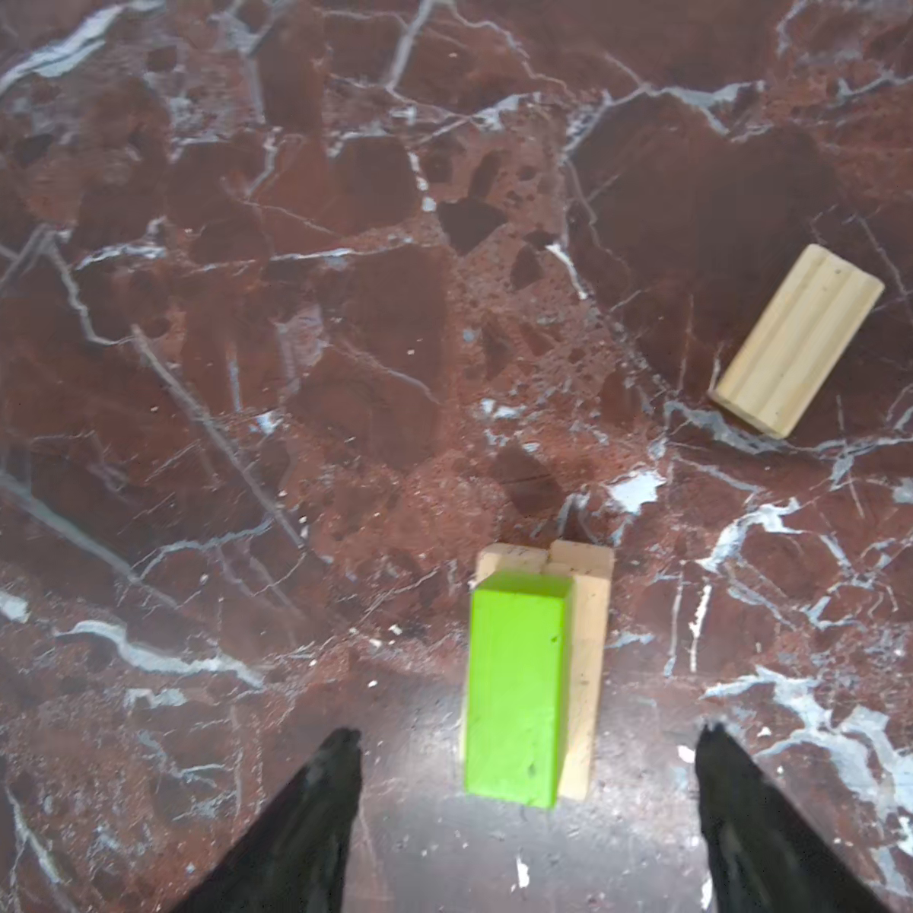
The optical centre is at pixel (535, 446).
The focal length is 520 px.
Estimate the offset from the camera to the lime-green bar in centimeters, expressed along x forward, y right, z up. [15.8, -0.1, -4.1]
